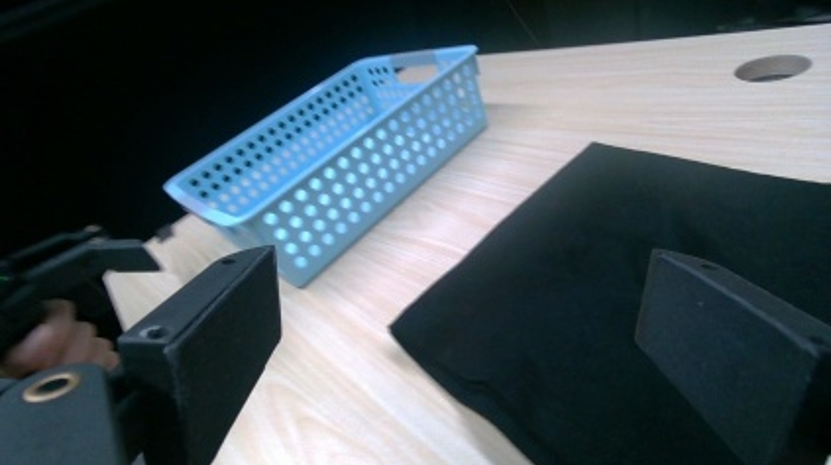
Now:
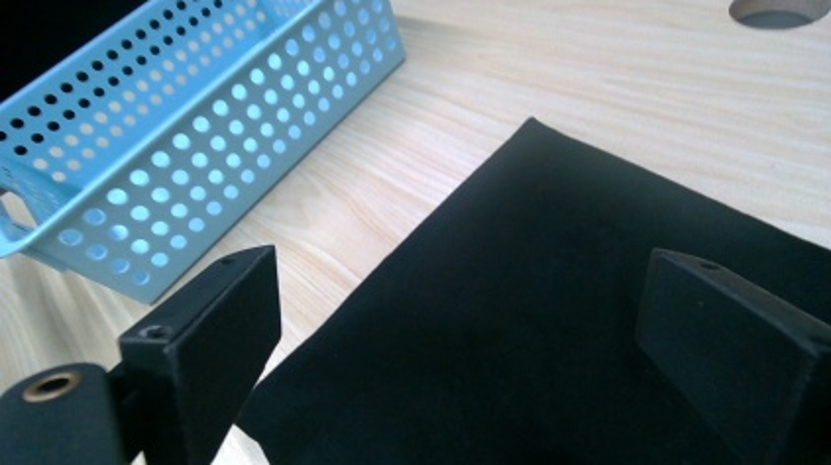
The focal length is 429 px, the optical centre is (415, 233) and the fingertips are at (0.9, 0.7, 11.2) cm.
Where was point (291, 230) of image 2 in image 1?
[412, 232]
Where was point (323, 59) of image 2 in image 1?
[421, 129]
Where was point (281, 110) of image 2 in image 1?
[392, 161]
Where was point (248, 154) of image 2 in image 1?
[368, 189]
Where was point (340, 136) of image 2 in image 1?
[442, 175]
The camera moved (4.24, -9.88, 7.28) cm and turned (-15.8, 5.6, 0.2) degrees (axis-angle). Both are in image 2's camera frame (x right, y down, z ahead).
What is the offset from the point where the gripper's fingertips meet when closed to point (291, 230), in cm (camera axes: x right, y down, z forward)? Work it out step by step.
In image 1: (412, 232)
Lens distortion: small
Corrected for the turn = (412, 232) rotated by (15.8, -5.6, -0.2) degrees = (368, 110)
Parallax in y = 110 - 230 = -120 px
Pixels from centre = 110 - 233 = -123 px
Depth = (focal length · move down - pixels from centre · move ahead) / parallax = (429 · (-9.88) - (-123) · 7.28) / (-120) = (-4238.52 - (-895.44)) / (-120) = -3343.08 / (-120) = 27.9 cm
Right of the camera = (x - centre x) · depth / focal length = (291 - 415) · 27.9 / 429 = -8.1 cm
Down from the camera = (y - centre y) · depth / focal length = (230 - 233) · 27.9 / 429 = -0.2 cm
Offset = (right, down, depth) - fingertips = (-8.1, -0.2, 27.9) - (0.9, 0.7, 11.2) = (-9.0, -0.9, 16.7) cm
Between the fingers? no
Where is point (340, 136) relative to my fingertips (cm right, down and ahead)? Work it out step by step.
In image 1: (442, 175)
Lens distortion: small
Corrected for the turn = (442, 175) rotated by (15.8, -5.6, -0.2) degrees = (400, 47)
Parallax in y = 47 - 136 = -89 px
Pixels from centre = 47 - 233 = -186 px
Depth = (focal length · move down - pixels from centre · move ahead) / parallax = (429 · (-9.88) - (-186) · 7.28) / (-89) = (-4238.52 - (-1354.08)) / (-89) = -2884.44 / (-89) = 32.4 cm
Right of the camera = (x - centre x) · depth / focal length = (340 - 415) · 32.4 / 429 = -5.7 cm
Down from the camera = (y - centre y) · depth / focal length = (136 - 233) · 32.4 / 429 = -7.3 cm
Offset = (right, down, depth) - fingertips = (-5.7, -7.3, 32.4) - (0.9, 0.7, 11.2) = (-6.6, -8.0, 21.2) cm
Between the fingers? no
